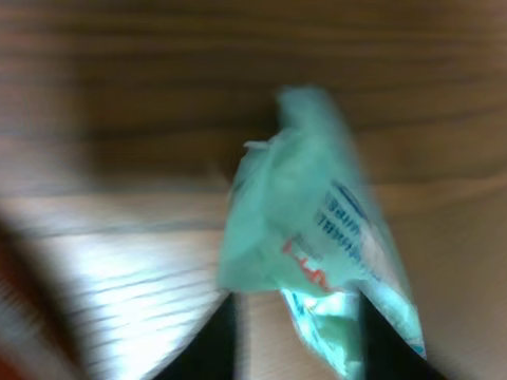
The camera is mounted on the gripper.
find the forward offset of the green packet @ column 308, row 248 from the fingertips along the tool axis
Answer: 20 mm
What's the horizontal offset of the green packet @ column 308, row 248 from the tool tip in this view?
Answer: 7 mm to the right
